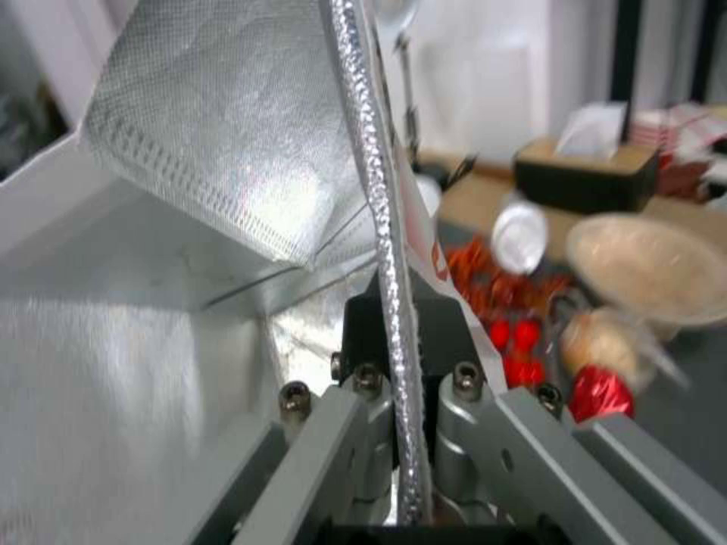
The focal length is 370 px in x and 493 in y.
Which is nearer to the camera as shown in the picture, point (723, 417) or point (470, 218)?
point (723, 417)

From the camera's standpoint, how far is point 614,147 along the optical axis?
0.627 meters

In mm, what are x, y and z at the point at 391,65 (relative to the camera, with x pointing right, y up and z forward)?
(89, 474, 1084)

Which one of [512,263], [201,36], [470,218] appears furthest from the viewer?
[470,218]

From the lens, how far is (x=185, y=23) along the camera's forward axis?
0.126 meters

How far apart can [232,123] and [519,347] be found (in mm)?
431

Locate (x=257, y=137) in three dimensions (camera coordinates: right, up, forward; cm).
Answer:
(-4.7, 4.8, 16.5)

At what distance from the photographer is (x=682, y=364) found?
42.0cm

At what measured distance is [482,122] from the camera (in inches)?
34.06

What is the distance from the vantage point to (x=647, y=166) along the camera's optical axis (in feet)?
1.979

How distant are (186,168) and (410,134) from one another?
824 millimetres

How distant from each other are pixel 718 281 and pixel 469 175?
0.544m

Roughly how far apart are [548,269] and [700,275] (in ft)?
0.616

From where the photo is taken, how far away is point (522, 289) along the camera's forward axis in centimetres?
54.6

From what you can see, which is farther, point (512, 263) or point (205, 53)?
point (512, 263)

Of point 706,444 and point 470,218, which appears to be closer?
point 706,444

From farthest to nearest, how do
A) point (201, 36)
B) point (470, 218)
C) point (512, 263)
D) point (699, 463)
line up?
point (470, 218) > point (512, 263) > point (699, 463) > point (201, 36)

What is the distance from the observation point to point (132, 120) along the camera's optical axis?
13.3 cm

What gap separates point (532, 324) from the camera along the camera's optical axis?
498mm

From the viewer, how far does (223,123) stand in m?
0.154

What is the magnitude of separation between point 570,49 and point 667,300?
1.562ft

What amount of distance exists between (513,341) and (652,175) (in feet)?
1.240

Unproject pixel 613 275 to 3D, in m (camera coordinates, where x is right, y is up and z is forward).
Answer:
(0.347, 0.002, 0.499)
